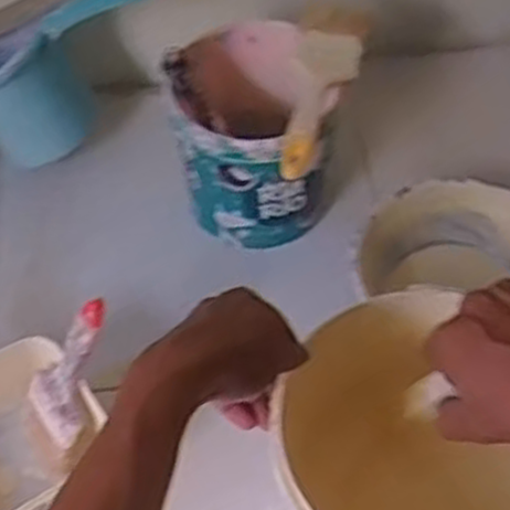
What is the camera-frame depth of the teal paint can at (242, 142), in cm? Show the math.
Edges: (226, 29), (280, 245)
Actual span across the line of sight ~ 21.8 cm
Apparent span = sqrt((280 - 226)**2 + (245 - 29)**2) = 223 px
Focal length ~ 850 px
Distance = focal length * actual span / apparent span = 850 * 21.8 / 223 = 83.1 cm
